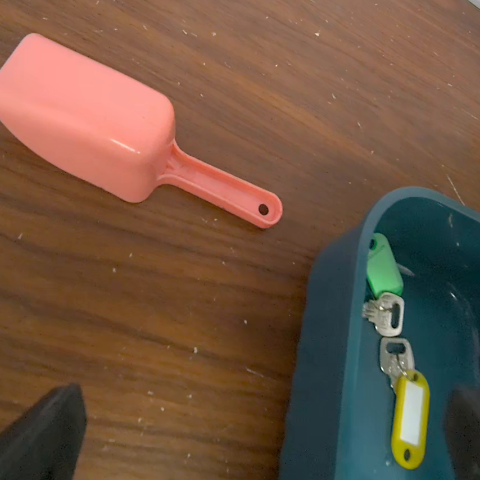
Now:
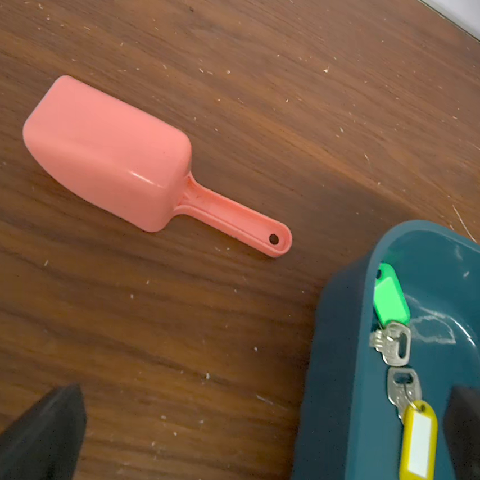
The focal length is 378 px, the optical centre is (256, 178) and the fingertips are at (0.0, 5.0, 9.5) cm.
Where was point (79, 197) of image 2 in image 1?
[54, 165]
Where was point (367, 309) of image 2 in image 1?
[360, 281]
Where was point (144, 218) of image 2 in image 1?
[125, 188]
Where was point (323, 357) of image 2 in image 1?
[315, 330]
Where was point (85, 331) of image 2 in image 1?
[65, 307]
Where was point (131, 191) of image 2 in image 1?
[111, 160]
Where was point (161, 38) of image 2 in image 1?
out of view
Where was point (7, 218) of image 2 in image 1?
out of view
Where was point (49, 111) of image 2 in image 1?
[16, 72]
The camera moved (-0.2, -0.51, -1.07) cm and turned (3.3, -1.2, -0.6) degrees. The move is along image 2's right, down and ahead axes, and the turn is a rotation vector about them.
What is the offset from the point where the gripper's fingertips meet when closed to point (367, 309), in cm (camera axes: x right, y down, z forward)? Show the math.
In image 1: (360, 281)
Lens distortion: small
Without the rotation = (360, 281) rotated by (-3.3, 1.2, 0.6) degrees = (369, 307)
Shift in x = 369 - 367 = 2 px, too small to triangulate
Depth ≈ 16.8 cm
Right of the camera ≈ 4.9 cm
Down from the camera ≈ 5.4 cm
From the fingertips = (right, down, depth) - fingertips = (4.9, 5.4, 16.8) - (0.0, 5.0, 9.5) = (4.9, 0.4, 7.3) cm
If I closed now, would that point be between the fingertips? no
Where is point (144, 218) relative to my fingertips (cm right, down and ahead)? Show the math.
In image 1: (125, 188)
Lens distortion: small, but non-square pixels can throw off triangulation
Depth ≈ 20.0 cm
Right of the camera = (x - centre x) × depth / focal length = (144 - 256) × 20.0 / 378 = -5.9 cm
Down from the camera = (y - centre y) × depth / focal length = (218 - 178) × 20.0 / 378 = 2.1 cm
From the fingertips = (right, down, depth) - fingertips = (-5.9, 2.1, 20.0) - (0.0, 5.0, 9.5) = (-5.9, -2.9, 10.5) cm
If I closed now, would that point be between the fingertips? no
